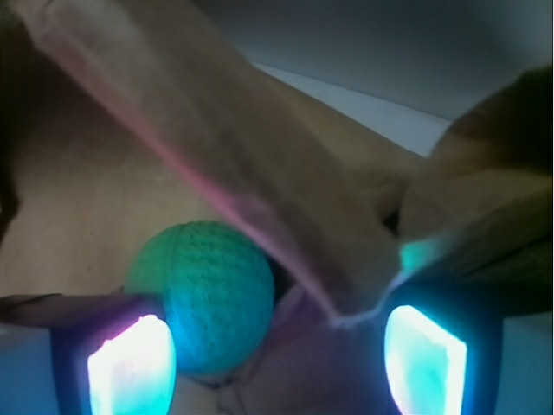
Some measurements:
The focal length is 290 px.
Estimate the camera's range to the spot at pixel (x=61, y=201).
(a) 28 centimetres
(b) 48 centimetres
(c) 9 centimetres
(d) 16 centimetres
(c)
Quick one: depth of the spot at pixel (x=82, y=137)?
(a) 9 centimetres
(b) 5 centimetres
(a)
the depth at the spot at pixel (x=41, y=163)?
(a) 9 centimetres
(b) 4 centimetres
(c) 2 centimetres
(a)
Is it more than 19 centimetres from the camera to the spot at pixel (x=307, y=384)?
(a) Yes
(b) No
(b)
Say whether the spot at pixel (x=86, y=270) is located less than 5.1 centimetres from the camera that shot this.
(a) Yes
(b) No
(b)
The spot at pixel (x=344, y=106) is how far from the camera?
(a) 5 centimetres
(b) 9 centimetres
(c) 15 centimetres
(d) 26 centimetres
(b)
How far is the spot at pixel (x=239, y=397) from me, looking through this camera?
(a) 16 centimetres
(b) 5 centimetres
(c) 9 centimetres
(d) 28 centimetres
(c)
